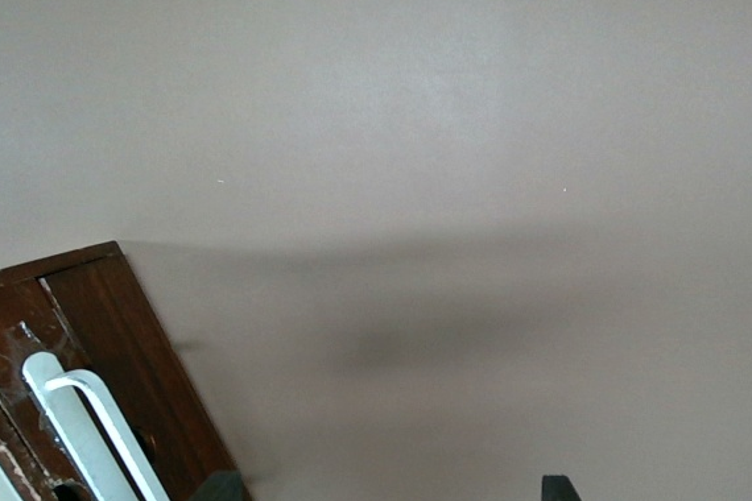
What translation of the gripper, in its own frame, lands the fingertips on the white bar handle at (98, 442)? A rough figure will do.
Left by 24 centimetres, down by 10 centimetres, forward by 21 centimetres.

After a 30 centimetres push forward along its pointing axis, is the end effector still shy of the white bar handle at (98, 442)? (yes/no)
No.

